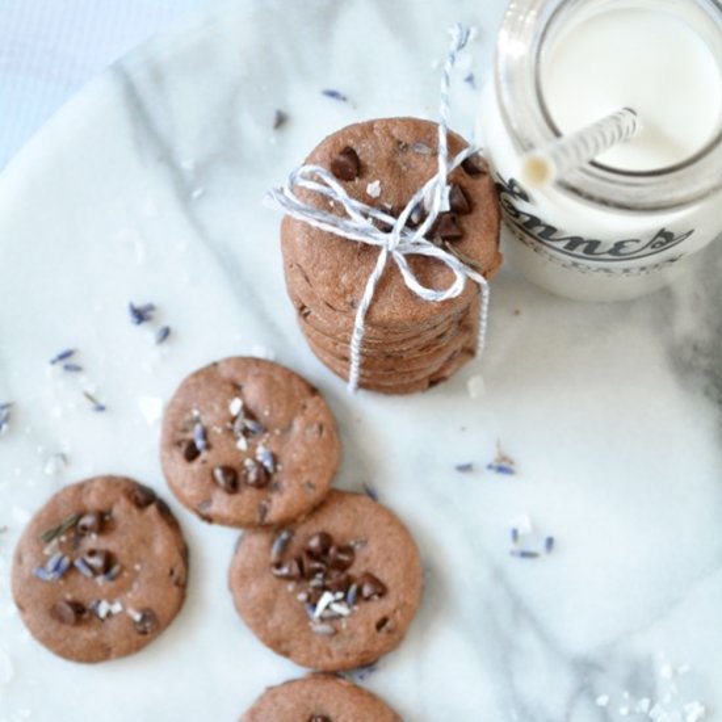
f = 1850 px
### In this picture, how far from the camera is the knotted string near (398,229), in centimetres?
Roughly 52.6 centimetres.

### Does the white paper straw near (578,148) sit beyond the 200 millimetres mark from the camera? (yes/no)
Yes.

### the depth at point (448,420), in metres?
The depth is 0.603 metres.

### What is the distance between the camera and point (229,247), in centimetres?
60.8 centimetres or so.

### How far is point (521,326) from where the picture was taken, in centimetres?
The camera is 60.6 centimetres from point (521,326).

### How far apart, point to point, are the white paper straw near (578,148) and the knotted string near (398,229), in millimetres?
It comes to 75 millimetres.

